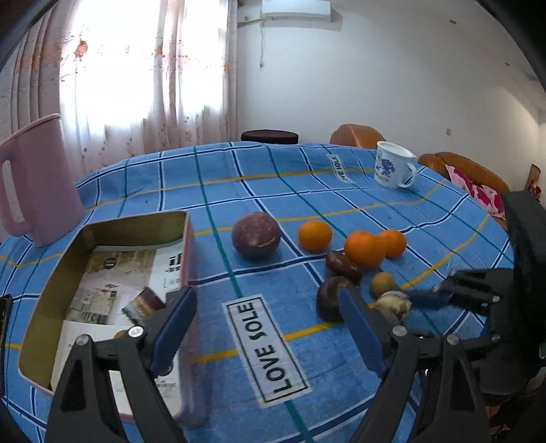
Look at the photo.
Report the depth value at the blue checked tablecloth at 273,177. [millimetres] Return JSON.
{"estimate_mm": 410}
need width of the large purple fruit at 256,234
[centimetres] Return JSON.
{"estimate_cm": 5.0}
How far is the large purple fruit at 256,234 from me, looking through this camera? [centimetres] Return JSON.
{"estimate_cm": 19.8}
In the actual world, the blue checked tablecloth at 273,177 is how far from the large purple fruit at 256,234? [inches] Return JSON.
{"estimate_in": 9.5}
